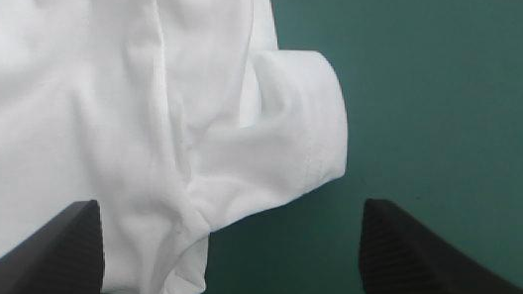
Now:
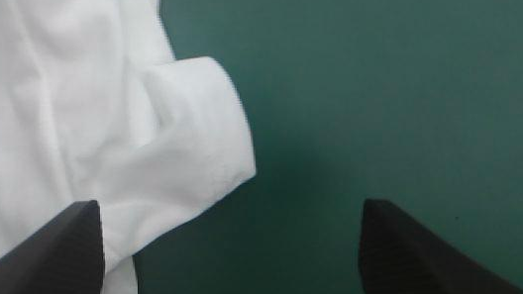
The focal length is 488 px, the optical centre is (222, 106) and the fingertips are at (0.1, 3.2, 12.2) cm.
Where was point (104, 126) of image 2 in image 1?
[220, 100]
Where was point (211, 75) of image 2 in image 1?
[321, 70]
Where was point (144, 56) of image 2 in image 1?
[255, 40]
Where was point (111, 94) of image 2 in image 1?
[232, 71]
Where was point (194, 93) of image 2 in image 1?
[305, 84]
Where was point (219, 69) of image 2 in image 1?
[328, 66]
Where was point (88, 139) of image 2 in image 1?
[202, 109]
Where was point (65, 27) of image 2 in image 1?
out of view
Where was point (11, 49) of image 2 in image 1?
[133, 10]
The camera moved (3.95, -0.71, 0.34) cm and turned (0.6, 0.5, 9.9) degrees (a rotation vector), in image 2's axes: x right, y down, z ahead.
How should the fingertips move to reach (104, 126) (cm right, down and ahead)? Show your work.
In image 1: (220, 100)
Lens distortion: small
Without the rotation = (220, 100) rotated by (-0.6, -0.5, -9.9) degrees = (215, 106)
Parallax in x = 215 - 104 = 111 px
Pixels from centre = 215 - 222 = -7 px
Depth = (focal length · move right - pixels from centre · move ahead) / parallax = (488 · 3.95 - (-7) · 0.34) / 111 = (1927.6 - (-2.38)) / 111 = 1929.98 / 111 = 17.4 cm
Right of the camera = (x - centre x) · depth / focal length = (104 - 222) · 17.4 / 488 = -4.2 cm
Down from the camera = (y - centre y) · depth / focal length = (126 - 106) · 17.4 / 488 = 0.7 cm
From the fingertips = (right, down, depth) - fingertips = (-4.2, 0.7, 17.4) - (0.1, 3.2, 12.2) = (-4.3, -2.5, 5.2) cm
Would closing now pinch that exact spot? no
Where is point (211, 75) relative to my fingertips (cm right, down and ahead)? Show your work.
In image 1: (321, 70)
Lens distortion: small
Without the rotation = (321, 70) rotated by (-0.6, -0.5, -9.9) degrees = (309, 59)
Parallax in x = 309 - 211 = 98 px
Pixels from centre = 309 - 222 = 87 px
Depth = (focal length · move right - pixels from centre · move ahead) / parallax = (488 · 3.95 - 87 · 0.34) / 98 = (1927.6 - 29.58) / 98 = 1898.02 / 98 = 19.4 cm
Right of the camera = (x - centre x) · depth / focal length = (211 - 222) · 19.4 / 488 = -0.4 cm
Down from the camera = (y - centre y) · depth / focal length = (75 - 106) · 19.4 / 488 = -1.2 cm
From the fingertips = (right, down, depth) - fingertips = (-0.4, -1.2, 19.4) - (0.1, 3.2, 12.2) = (-0.5, -4.4, 7.2) cm
Would closing now pinch that exact spot? no
